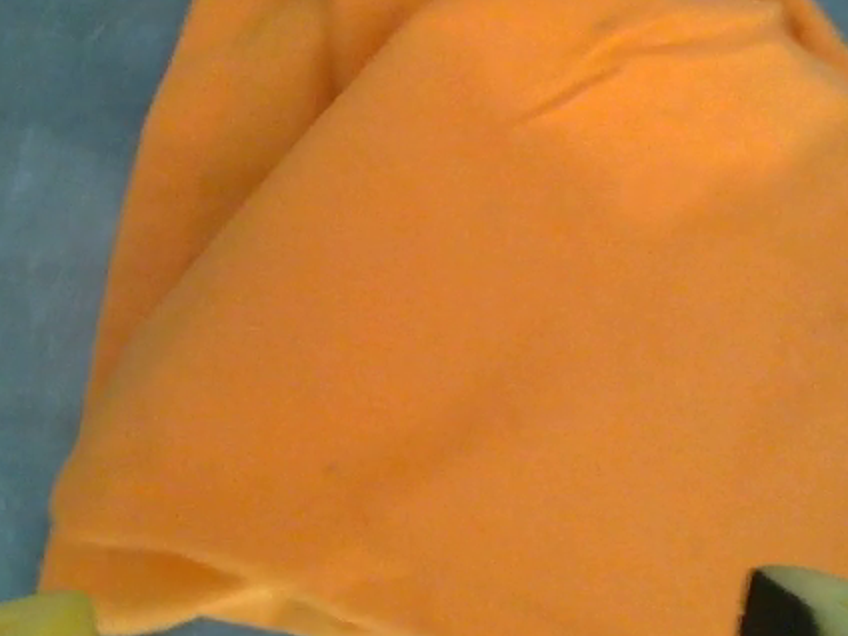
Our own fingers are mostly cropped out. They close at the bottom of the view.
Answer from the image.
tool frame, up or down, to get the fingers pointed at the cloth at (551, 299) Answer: down
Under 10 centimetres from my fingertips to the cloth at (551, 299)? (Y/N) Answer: N
